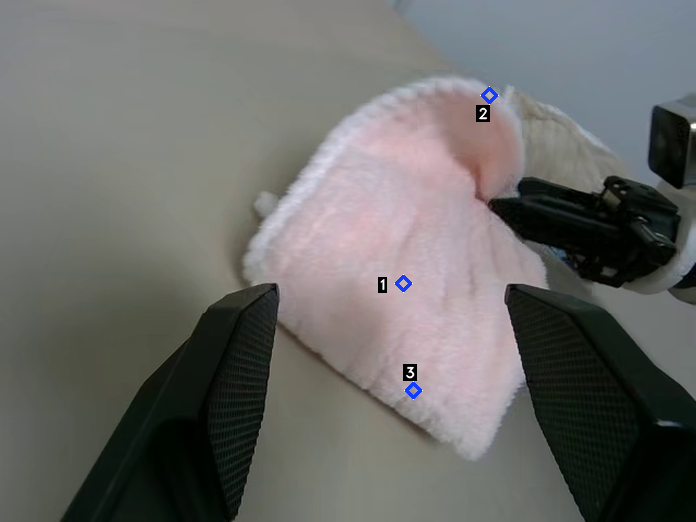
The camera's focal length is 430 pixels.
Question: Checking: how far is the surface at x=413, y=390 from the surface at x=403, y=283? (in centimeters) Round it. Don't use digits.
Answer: Four centimetres

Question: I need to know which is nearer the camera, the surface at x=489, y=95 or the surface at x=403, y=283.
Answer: The surface at x=403, y=283

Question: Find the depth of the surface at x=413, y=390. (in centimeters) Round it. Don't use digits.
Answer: Seventeen centimetres

